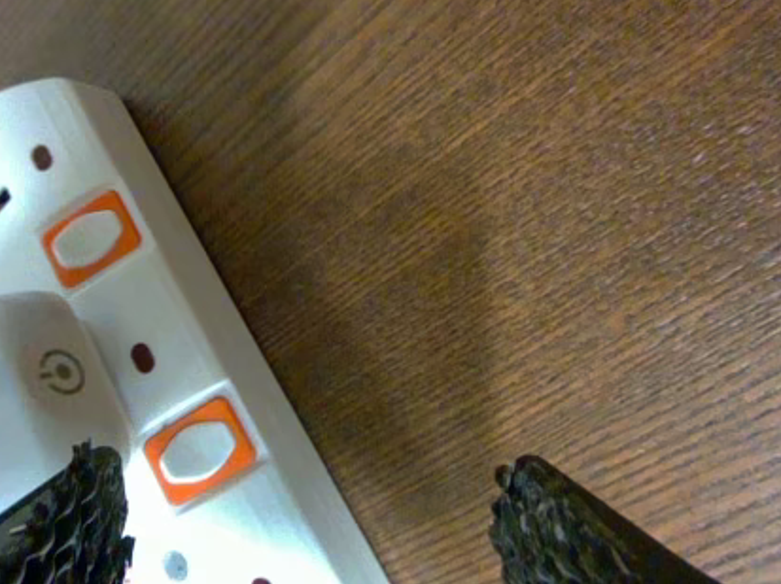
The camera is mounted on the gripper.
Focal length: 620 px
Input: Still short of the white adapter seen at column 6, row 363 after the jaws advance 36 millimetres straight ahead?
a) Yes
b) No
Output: b
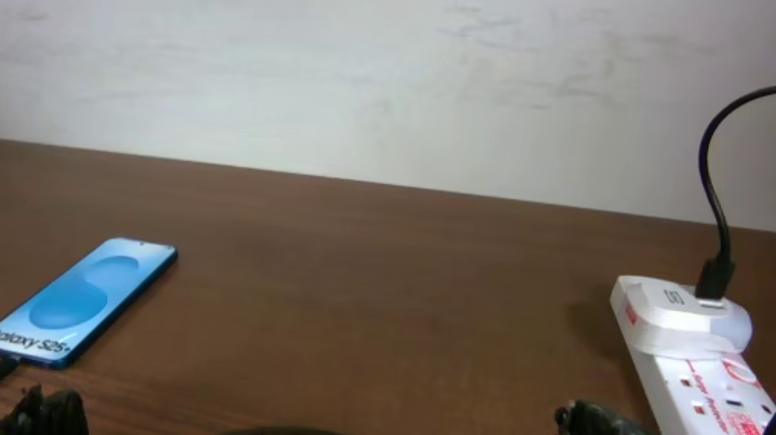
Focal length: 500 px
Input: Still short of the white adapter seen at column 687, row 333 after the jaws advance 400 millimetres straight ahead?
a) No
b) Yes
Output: a
